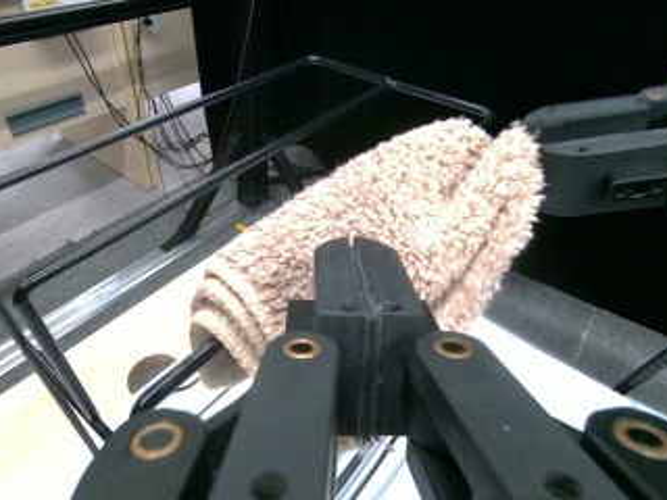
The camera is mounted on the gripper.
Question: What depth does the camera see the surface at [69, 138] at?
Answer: It's 1.76 m away.

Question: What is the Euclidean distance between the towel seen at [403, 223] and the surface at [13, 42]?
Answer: Estimated: 0.94 m.

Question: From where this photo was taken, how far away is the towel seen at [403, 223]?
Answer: Depth: 0.14 m.

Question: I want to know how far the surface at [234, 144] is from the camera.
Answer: The depth is 1.38 m.

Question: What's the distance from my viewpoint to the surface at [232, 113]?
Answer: 1.31 m or so.

